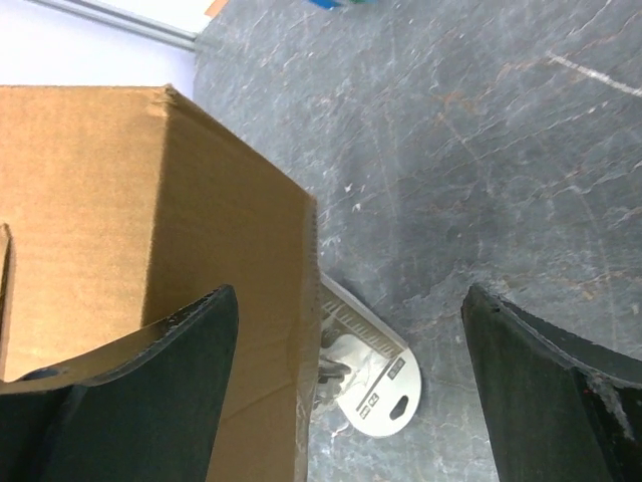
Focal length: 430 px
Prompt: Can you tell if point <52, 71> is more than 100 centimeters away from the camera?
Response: No.

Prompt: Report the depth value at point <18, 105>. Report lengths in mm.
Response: Roughly 143 millimeters from the viewpoint.

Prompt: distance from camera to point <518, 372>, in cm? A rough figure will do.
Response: I'd say 10 centimeters.

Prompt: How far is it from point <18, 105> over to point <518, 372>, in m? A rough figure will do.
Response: They're about 0.16 meters apart.

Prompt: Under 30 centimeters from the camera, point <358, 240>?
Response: No.

